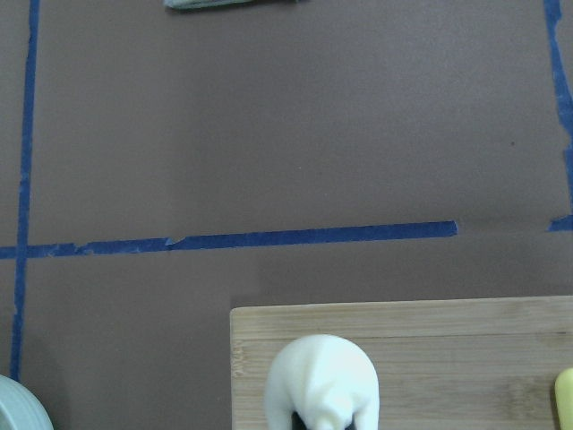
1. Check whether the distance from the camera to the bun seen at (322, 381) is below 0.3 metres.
Yes
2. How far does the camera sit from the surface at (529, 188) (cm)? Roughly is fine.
Approximately 26 centimetres.
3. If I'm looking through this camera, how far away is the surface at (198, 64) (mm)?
320 millimetres from the camera.
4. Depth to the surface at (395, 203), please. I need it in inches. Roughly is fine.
The surface at (395, 203) sits about 11 inches away.
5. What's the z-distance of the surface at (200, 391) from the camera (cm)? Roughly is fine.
Approximately 28 centimetres.
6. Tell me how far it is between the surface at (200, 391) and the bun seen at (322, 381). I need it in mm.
About 175 millimetres, straight-line.
